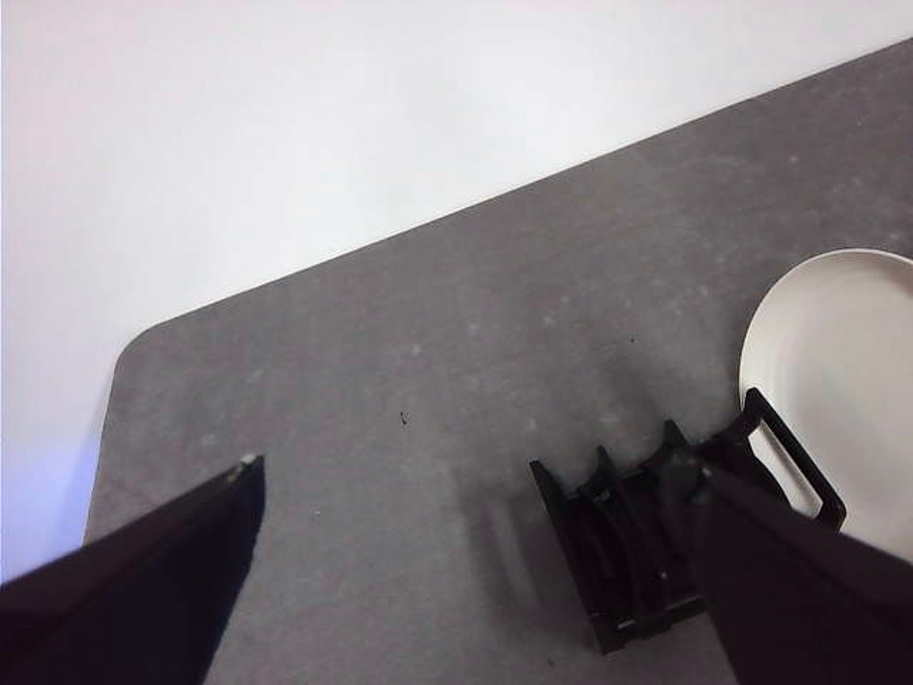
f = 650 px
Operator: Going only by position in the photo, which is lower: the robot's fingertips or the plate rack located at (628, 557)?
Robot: The plate rack located at (628, 557).
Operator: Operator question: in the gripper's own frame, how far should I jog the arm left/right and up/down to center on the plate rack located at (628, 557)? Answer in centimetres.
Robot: 11.7 centimeters right, then 24.0 centimeters down.
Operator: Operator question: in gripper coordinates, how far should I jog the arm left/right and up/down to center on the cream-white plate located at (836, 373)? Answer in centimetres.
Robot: 26.1 centimeters right, then 10.9 centimeters down.
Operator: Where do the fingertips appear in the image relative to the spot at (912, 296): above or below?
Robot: Below.
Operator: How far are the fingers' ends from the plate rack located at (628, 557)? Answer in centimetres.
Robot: 38.2 centimeters.
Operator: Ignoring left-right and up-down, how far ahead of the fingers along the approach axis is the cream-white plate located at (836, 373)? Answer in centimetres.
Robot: 30.9 centimeters.
